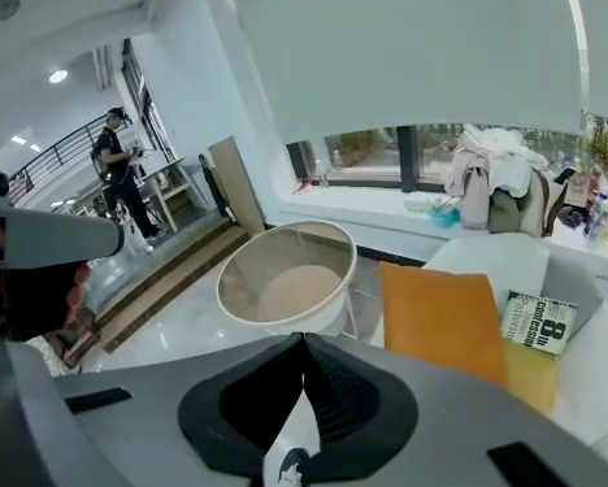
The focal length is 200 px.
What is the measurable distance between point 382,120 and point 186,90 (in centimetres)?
189.1

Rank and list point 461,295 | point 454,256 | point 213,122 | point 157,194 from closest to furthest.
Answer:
point 461,295, point 454,256, point 213,122, point 157,194

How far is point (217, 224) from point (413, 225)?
6.467 ft

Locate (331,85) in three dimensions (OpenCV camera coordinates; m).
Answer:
(0.154, -0.873, 0.896)

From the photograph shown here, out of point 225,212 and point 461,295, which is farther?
point 225,212

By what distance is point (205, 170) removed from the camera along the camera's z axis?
6.810 ft

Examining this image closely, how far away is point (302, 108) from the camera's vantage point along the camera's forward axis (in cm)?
111.7

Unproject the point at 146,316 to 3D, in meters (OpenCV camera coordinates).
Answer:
(-1.403, 0.659, 1.426)

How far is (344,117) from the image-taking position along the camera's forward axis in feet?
3.226

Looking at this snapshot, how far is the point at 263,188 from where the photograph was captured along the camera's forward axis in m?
1.629

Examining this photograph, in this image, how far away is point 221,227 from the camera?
214.8cm

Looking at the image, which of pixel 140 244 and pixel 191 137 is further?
pixel 140 244

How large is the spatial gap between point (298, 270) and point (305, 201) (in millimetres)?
527

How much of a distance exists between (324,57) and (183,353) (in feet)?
6.409

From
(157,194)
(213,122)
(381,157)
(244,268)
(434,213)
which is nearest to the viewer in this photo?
(434,213)

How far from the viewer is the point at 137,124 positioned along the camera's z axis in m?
3.883

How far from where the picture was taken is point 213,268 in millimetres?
1812

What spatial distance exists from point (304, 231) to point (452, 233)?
2.365ft

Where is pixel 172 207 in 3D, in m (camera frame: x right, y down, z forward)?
(-2.079, -0.561, 2.731)

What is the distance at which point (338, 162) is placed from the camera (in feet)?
5.037

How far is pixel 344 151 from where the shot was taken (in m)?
1.423

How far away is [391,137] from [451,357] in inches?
48.38

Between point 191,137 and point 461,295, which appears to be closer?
point 461,295
